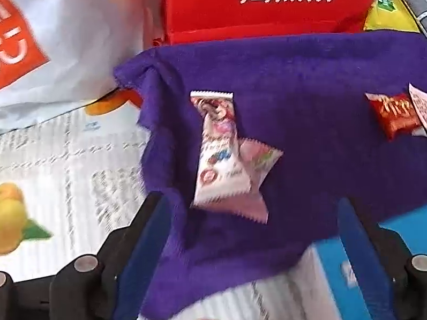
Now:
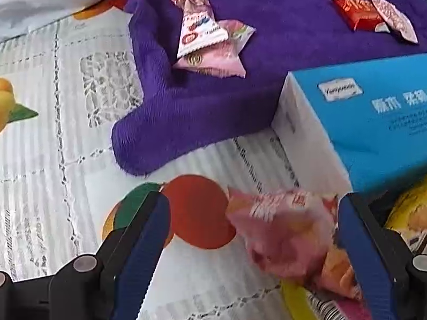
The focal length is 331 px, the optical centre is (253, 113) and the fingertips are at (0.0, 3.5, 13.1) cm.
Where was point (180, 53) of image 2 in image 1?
[197, 197]
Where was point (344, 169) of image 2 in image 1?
out of view
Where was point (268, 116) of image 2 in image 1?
[288, 263]
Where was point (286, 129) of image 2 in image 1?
[305, 286]
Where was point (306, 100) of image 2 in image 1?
[326, 283]
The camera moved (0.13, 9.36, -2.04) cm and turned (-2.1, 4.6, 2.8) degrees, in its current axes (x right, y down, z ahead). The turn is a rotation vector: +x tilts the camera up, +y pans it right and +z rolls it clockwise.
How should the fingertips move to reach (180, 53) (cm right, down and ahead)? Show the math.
In image 1: (197, 197)
Lens distortion: small
With the camera's turn undone = (197, 197) rotated by (2.1, -4.6, -2.8) degrees = (174, 189)
Shift in y = 189 − 53 = 136 px
Pixels from centre = 189 − 113 = 76 px
Depth = (focal length × move down − pixels from centre × move ahead) / shift = (331 × 9.36 − 76 × (-2.04)) / 136 = (3098.16 − (-155.04)) / 136 = 3253.2 / 136 = 23.9 cm
Right of the camera ≈ -5.5 cm
Down from the camera ≈ -4.5 cm
From the fingertips = (right, down, depth) − fingertips = (-5.5, -4.5, 23.9) − (0.0, 3.5, 13.1) = (-5.5, -8.0, 10.8) cm
If I closed now, would that point be between the fingertips? no
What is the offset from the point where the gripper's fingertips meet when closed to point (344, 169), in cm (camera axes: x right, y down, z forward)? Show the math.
In image 1: out of view, so can't triangulate
Depth by eye ≈ 16.5 cm
Right of the camera ≈ 4.7 cm
Down from the camera ≈ 2.9 cm
From the fingertips = (right, down, depth) − fingertips = (4.7, 2.9, 16.5) − (0.0, 3.5, 13.1) = (4.7, -0.6, 3.4) cm
If I closed now, would that point be between the fingertips? no
